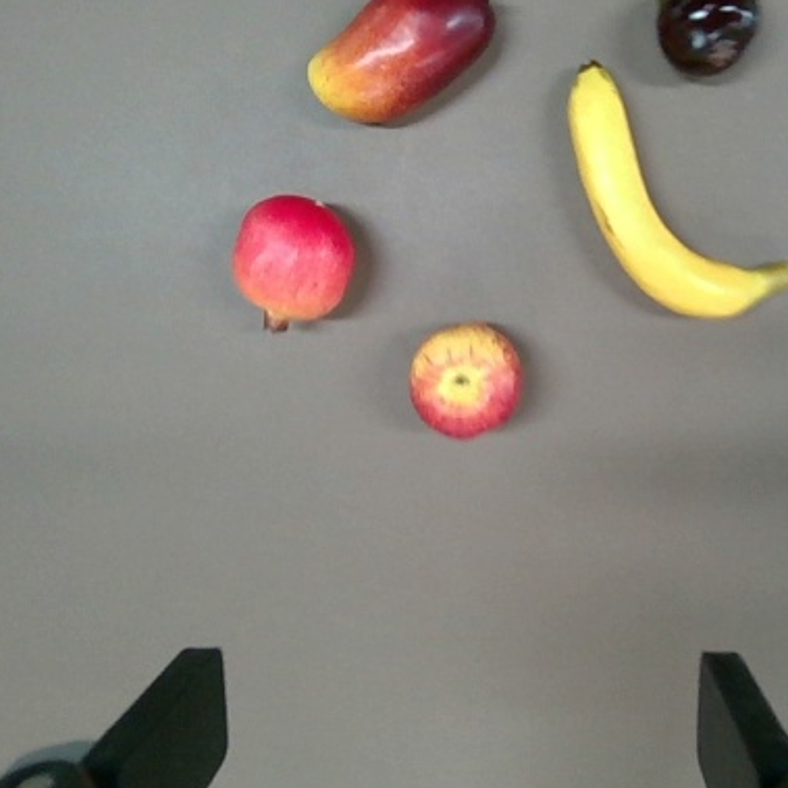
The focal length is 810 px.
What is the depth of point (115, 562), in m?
0.607
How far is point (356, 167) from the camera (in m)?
0.547
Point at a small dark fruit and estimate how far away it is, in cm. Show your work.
Location: (710, 23)
Endpoints: (658, 22), (757, 22)
Size in the image = 757 − 658 = 99 px
True size ≈ 5.8 cm
Distance = focal length × true size ÷ size in the image = 810 × 5.8 ÷ 99 = 47.5 cm
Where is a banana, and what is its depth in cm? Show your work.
Location: (643, 215)
Endpoints: (568, 121), (748, 309)
Size in the image = √((748 − 568)² + (309 − 121)²) = 260 px
True size ≈ 16.6 cm
Distance = focal length × true size ÷ size in the image = 810 × 16.6 ÷ 260 = 51.7 cm
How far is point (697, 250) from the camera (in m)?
0.542
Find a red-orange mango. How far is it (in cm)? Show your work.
Location: (400, 48)
Endpoints: (364, 6), (444, 89)
Size in the image = √((444 − 364)² + (89 − 6)²) = 115 px
True size ≈ 6.6 cm
Distance = focal length × true size ÷ size in the image = 810 × 6.6 ÷ 115 = 46.5 cm
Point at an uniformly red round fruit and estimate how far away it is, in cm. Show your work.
Location: (292, 260)
Endpoints: (273, 196), (314, 320)
Size in the image = √((314 − 273)² + (320 − 196)²) = 131 px
True size ≈ 8.0 cm
Distance = focal length × true size ÷ size in the image = 810 × 8.0 ÷ 131 = 49.5 cm
